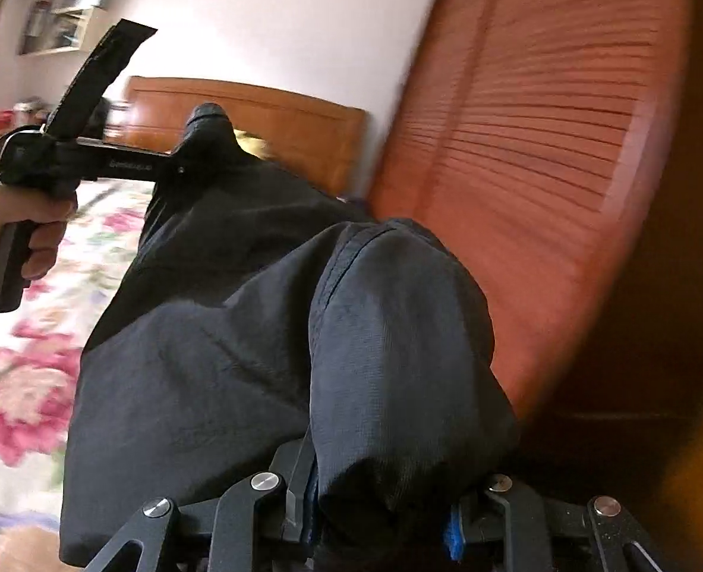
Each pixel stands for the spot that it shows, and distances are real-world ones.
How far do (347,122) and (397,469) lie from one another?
1.974 meters

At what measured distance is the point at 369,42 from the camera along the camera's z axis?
5.574 ft

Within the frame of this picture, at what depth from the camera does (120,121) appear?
160.2cm

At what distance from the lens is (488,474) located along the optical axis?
7.8 cm

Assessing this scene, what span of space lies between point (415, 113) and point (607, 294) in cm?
114.8

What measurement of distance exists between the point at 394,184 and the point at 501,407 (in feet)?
4.405

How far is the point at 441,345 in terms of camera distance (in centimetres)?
9.3

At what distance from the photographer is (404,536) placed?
0.253 feet

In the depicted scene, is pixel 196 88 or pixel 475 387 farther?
pixel 196 88

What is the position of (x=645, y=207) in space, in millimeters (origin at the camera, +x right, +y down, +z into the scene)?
(317, -94, 305)

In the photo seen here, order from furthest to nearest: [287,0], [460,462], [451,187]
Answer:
[287,0], [451,187], [460,462]

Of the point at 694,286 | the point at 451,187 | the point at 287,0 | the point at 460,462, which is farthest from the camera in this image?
the point at 287,0

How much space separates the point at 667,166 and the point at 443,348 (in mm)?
409

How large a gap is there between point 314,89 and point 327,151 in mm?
368

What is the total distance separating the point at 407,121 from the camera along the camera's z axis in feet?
4.517

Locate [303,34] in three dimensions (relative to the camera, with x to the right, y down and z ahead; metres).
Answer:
(-0.286, -1.348, 1.648)

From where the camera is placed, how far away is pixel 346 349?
0.095m

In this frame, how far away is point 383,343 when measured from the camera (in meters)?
0.091

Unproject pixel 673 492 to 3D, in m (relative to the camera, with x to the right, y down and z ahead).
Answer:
(0.620, 0.391, 0.425)

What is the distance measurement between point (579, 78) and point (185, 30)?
2023 mm

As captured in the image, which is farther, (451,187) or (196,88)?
(196,88)

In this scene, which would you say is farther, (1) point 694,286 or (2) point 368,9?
(2) point 368,9

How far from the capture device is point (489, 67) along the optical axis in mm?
717
